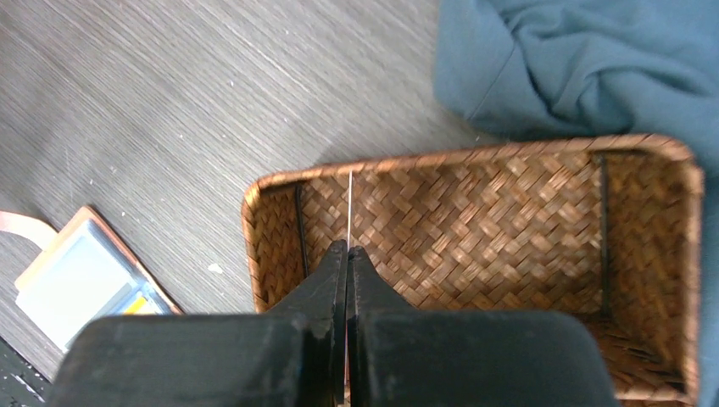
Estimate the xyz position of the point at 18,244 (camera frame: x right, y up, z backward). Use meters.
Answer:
(-0.276, -0.030, -0.297)

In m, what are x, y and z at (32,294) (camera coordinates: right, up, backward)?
(-0.251, -0.067, -0.282)

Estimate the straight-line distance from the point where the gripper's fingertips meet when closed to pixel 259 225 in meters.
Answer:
0.053

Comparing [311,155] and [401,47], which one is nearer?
[401,47]

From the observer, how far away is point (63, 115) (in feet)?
0.884

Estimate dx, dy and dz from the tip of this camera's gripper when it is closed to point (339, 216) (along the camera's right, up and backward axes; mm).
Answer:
(-7, 12, -95)

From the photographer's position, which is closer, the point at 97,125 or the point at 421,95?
the point at 421,95

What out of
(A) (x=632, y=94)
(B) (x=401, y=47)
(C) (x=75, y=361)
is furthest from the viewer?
(B) (x=401, y=47)

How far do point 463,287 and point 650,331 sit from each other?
96 mm

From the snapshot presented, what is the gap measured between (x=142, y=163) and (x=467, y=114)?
0.227 m

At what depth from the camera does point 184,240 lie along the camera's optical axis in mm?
268

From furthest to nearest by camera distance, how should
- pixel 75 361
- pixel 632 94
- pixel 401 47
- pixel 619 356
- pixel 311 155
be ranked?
1. pixel 311 155
2. pixel 401 47
3. pixel 619 356
4. pixel 632 94
5. pixel 75 361

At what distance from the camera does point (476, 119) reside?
0.689 feet

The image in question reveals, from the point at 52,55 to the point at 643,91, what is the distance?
36.4 cm

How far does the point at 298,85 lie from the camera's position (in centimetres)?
23.7

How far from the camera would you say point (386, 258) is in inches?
9.60

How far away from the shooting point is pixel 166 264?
27.4 cm

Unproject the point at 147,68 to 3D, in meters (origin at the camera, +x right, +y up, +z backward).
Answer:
(-0.145, 0.097, -0.252)

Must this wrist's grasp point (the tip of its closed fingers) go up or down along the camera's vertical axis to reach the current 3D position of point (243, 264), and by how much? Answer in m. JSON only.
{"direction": "down", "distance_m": 0.022}

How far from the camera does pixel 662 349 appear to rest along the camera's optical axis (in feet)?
0.544

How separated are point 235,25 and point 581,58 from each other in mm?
202

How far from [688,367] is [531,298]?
0.085 metres

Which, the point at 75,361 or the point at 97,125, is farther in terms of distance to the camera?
the point at 97,125

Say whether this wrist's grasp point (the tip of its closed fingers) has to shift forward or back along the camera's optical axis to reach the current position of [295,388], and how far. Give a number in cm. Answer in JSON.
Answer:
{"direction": "back", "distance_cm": 11.1}

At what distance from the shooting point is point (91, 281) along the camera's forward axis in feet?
0.891

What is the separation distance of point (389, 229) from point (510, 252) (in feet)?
0.252

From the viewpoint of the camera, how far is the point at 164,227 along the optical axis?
27.0 cm
